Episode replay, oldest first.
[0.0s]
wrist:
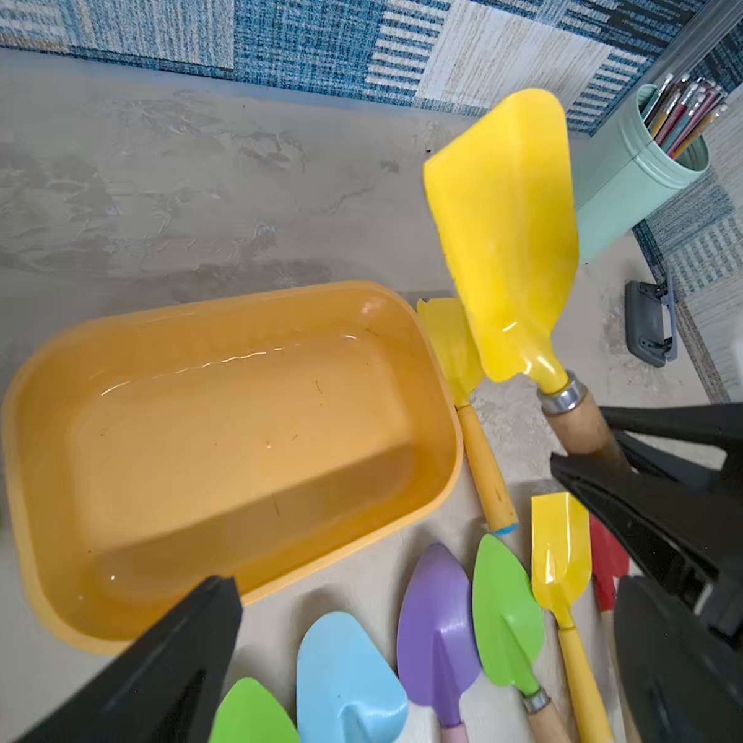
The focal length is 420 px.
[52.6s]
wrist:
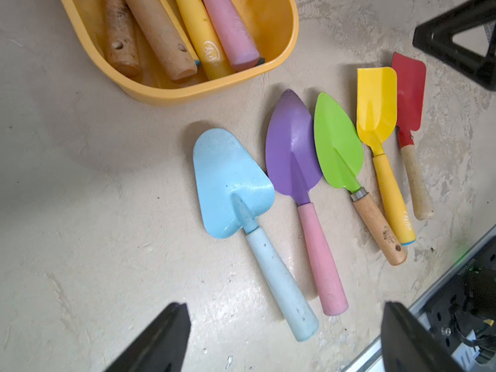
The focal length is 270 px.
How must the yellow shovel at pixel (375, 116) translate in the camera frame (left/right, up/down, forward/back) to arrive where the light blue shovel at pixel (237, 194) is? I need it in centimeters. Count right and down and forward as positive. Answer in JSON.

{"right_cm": -15.4, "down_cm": 8.1, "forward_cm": -7.8}

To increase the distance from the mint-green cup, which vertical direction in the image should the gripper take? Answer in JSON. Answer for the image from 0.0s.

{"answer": "down"}

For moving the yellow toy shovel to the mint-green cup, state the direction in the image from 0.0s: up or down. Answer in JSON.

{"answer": "up"}

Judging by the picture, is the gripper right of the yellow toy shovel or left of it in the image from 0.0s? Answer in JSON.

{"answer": "left"}

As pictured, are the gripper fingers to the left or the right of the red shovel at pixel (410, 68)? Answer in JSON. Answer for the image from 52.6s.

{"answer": "left"}

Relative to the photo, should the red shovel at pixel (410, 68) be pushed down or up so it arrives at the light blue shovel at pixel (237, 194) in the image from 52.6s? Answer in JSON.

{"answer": "down"}

